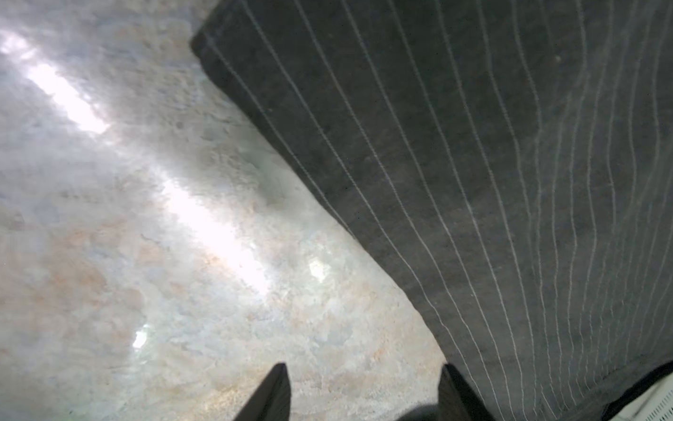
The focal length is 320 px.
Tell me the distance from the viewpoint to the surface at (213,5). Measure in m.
approx. 0.079 metres
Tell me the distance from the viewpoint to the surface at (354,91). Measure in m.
approx. 0.098 metres
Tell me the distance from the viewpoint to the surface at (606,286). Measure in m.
approx. 0.236 metres
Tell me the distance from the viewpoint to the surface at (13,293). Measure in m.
approx. 0.109 metres
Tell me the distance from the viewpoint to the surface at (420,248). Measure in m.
approx. 0.147 metres
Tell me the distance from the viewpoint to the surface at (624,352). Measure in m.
approx. 0.341 metres
